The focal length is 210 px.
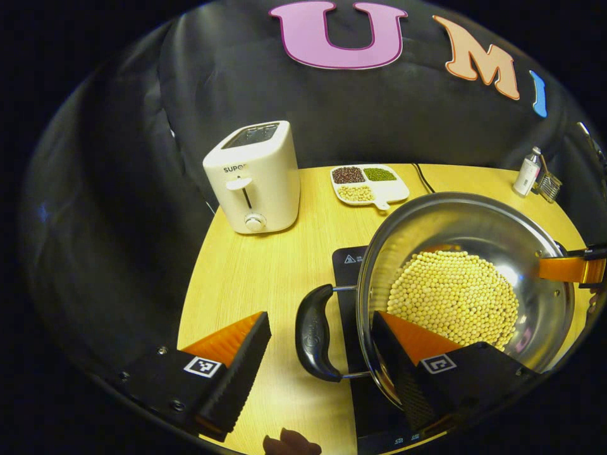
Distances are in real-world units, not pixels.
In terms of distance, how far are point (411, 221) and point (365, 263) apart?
0.268 feet

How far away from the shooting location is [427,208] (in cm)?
18.2

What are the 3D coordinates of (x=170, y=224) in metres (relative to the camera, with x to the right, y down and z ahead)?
(-0.396, -0.013, 0.506)

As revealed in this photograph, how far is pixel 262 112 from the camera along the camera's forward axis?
1.282 ft

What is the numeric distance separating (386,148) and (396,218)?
1.244ft

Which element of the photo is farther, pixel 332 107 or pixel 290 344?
pixel 332 107

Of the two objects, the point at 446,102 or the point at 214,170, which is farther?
the point at 446,102

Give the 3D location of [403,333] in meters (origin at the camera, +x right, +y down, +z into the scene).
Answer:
(0.059, 0.072, 0.094)

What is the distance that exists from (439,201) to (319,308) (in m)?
0.173

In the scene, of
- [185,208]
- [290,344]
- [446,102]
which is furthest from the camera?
[185,208]

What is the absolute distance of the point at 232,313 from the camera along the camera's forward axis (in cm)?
24.4

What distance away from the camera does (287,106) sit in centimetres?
38.1

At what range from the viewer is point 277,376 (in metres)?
0.174

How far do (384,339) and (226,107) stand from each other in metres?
0.537

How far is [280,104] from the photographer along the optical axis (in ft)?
1.235

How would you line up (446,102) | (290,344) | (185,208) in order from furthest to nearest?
(185,208) > (446,102) > (290,344)

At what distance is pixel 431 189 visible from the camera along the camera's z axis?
38.4 centimetres

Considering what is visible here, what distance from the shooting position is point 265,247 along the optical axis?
1.074ft

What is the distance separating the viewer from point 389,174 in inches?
16.64

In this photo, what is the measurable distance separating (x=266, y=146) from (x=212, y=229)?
22.4 cm

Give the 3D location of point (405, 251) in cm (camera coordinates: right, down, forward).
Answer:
(11.1, 2.9, 20.0)

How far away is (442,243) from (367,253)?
0.135 m

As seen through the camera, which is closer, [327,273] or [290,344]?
[290,344]
